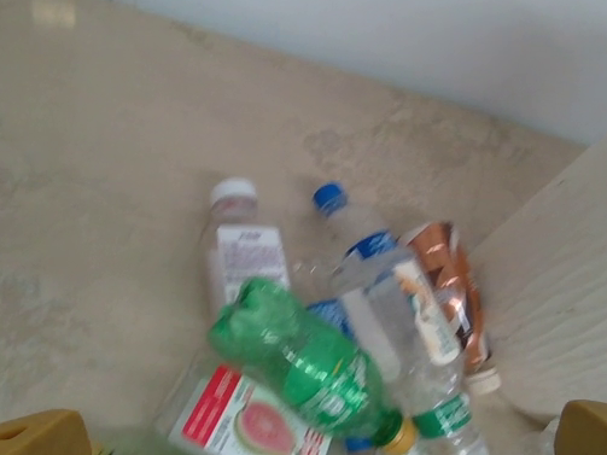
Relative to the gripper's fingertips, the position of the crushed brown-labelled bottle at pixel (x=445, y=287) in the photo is higher.
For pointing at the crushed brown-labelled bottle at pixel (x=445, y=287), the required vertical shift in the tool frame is down.
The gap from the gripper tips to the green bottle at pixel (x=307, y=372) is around 20 cm.
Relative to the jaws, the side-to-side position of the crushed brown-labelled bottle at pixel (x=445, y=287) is 12 cm to the right.
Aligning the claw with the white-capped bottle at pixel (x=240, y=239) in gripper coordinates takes 6 cm to the left and 8 cm down.
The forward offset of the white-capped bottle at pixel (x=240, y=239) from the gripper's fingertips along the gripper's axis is 27 cm.
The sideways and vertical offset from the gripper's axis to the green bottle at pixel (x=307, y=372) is 1 cm to the left and 12 cm down.
